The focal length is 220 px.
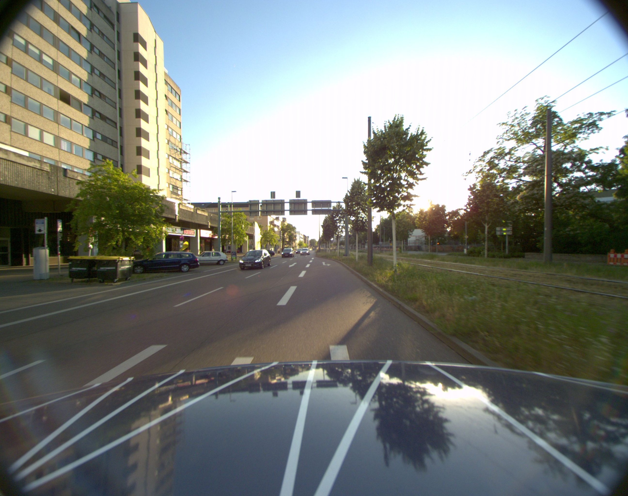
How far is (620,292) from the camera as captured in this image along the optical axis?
6.56 meters

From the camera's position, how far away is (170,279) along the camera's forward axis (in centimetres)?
1347

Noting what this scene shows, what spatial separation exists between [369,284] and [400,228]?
33646 millimetres

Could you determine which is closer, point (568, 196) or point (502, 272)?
point (502, 272)

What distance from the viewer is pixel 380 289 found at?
8.02 metres

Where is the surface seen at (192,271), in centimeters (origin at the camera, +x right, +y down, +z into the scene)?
(-982, 169, 1761)

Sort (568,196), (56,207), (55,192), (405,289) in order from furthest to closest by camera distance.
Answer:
(568,196)
(56,207)
(55,192)
(405,289)

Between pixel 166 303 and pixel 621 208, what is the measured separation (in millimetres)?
34306

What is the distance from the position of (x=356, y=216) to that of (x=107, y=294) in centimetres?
1584

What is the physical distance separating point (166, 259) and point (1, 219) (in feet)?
41.0

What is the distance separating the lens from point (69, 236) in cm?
2520

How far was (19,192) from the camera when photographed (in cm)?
1396

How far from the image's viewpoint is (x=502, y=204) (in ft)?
58.1

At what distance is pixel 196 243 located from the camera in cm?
3160

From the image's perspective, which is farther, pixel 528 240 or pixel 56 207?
pixel 528 240

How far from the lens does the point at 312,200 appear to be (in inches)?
1029

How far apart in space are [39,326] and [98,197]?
26.8 ft

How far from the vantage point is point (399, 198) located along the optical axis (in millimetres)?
8407

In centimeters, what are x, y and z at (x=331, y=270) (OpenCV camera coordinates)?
(116, 142, 1562)

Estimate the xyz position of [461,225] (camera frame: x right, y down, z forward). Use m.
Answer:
(26.59, -4.54, 40.20)

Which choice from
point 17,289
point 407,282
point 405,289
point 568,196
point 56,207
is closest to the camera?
point 405,289

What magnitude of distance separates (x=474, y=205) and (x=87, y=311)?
2438cm
